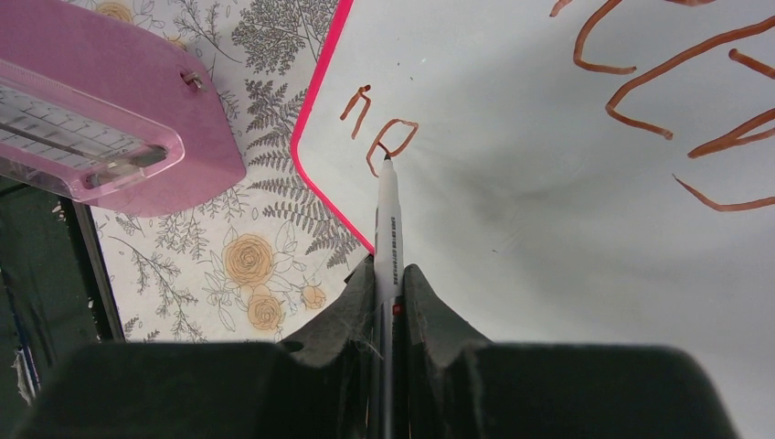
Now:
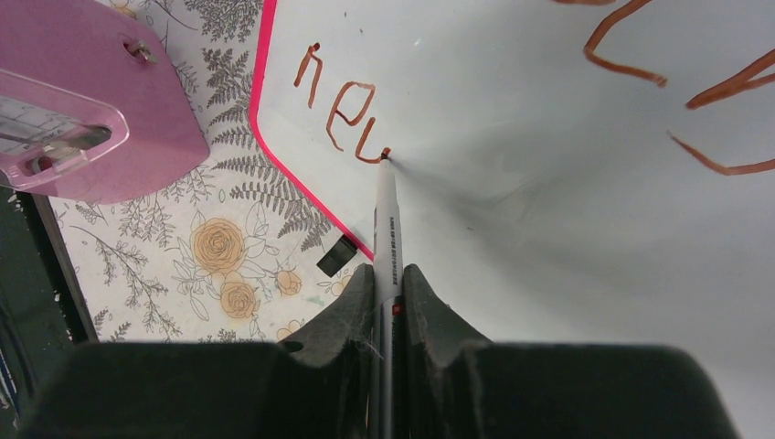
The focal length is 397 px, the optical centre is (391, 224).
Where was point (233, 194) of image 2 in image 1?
[266, 212]
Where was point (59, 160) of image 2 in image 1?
[119, 176]
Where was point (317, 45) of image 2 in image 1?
[368, 86]
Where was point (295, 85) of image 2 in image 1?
[341, 119]
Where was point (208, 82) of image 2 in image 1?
[249, 110]
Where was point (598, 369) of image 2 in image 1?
on the gripper
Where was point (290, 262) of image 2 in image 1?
[316, 277]
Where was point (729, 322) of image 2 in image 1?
[724, 337]
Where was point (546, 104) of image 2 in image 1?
[570, 147]
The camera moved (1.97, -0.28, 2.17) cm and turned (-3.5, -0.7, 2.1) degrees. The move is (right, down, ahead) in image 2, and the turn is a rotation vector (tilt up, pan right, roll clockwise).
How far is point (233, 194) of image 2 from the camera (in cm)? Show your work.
Match in image 1: (266, 212)
Lens distortion: small
Corrected for the turn = (266, 212) rotated by (3.5, 0.7, -2.1) degrees = (270, 192)
Disparity in x = 270 - 233 = 37 px
Pixels from centre = 270 - 391 = -121 px
Depth = (focal length * move right - pixels from centre * move ahead) / disparity = (397 * 1.97 - (-121) * 2.17) / 37 = (782.09 - (-262.57)) / 37 = 1044.66 / 37 = 28.2 cm
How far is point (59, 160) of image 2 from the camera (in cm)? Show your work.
Match in image 1: (119, 176)
Lens distortion: small
Corrected for the turn = (119, 176) rotated by (3.5, 0.7, -2.1) degrees = (122, 162)
Disparity in x = 122 - 59 = 63 px
Pixels from centre = 122 - 391 = -269 px
Depth = (focal length * move right - pixels from centre * move ahead) / disparity = (397 * 1.97 - (-269) * 2.17) / 63 = (782.09 - (-583.73)) / 63 = 1365.82 / 63 = 21.7 cm
